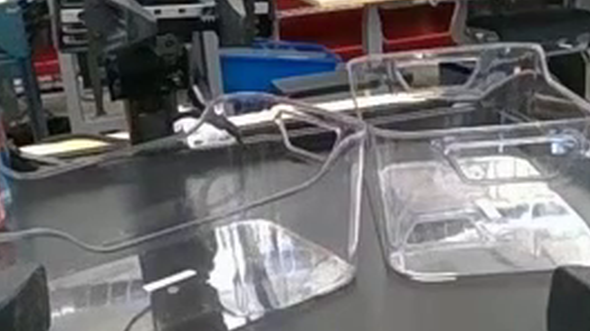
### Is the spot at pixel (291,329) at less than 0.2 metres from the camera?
No.

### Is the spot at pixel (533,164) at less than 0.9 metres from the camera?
Yes.

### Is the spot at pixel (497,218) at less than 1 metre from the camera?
Yes.

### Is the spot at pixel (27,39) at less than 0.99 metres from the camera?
No.

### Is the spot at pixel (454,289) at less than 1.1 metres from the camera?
Yes.

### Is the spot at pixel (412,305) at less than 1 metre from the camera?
Yes.

